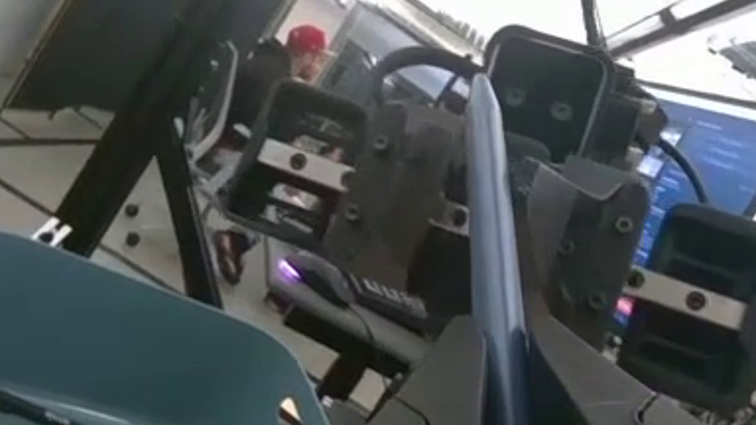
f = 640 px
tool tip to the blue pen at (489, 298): 0.8 centimeters
